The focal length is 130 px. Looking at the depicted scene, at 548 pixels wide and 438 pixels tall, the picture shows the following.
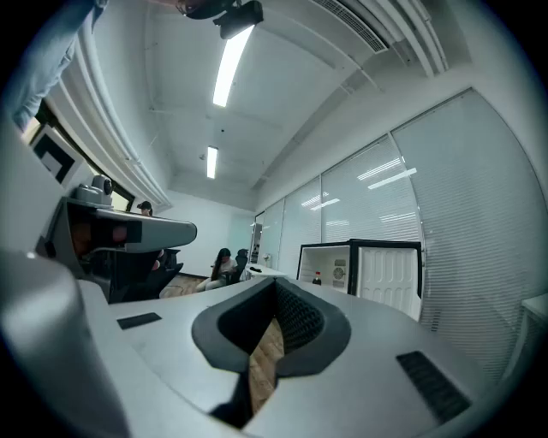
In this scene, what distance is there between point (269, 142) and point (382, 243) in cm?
285.3

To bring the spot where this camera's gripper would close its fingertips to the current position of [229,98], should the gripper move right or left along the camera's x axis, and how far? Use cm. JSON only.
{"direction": "left", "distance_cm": 76.0}

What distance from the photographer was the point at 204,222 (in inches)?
149.94

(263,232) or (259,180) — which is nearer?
(263,232)

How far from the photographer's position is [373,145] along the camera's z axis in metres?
1.14

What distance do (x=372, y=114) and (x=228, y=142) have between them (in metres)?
2.84

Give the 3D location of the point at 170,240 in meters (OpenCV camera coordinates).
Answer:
(-0.105, 0.028, 0.109)

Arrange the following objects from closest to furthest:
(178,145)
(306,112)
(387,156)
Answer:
1. (387,156)
2. (306,112)
3. (178,145)

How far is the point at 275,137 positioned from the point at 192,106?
1.77 meters

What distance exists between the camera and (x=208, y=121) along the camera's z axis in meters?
2.15

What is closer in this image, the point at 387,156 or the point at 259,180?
the point at 387,156

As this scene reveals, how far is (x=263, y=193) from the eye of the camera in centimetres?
427.1

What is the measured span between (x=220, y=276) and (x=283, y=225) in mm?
1528

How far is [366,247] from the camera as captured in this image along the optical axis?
1.820ft

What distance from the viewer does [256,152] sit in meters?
3.04

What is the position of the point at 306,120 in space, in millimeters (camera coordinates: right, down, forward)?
(568, -1697, 2021)

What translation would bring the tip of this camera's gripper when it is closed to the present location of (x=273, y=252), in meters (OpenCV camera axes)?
(-0.020, 0.807, 2.654)

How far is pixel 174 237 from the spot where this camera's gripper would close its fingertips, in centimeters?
10.1

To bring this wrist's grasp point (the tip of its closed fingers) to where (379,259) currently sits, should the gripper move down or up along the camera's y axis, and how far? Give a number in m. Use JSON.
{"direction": "down", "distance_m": 0.175}

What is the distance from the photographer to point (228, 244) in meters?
4.01

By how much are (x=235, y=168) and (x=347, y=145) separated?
10.076 feet

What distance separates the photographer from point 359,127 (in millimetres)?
1324

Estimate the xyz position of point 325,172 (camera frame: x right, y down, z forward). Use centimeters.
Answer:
(76.3, -61.7, 181.8)

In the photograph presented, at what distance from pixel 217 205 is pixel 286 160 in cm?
263.0

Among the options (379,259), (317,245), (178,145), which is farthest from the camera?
(178,145)

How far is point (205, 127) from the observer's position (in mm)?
2287

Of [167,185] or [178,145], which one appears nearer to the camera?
[178,145]
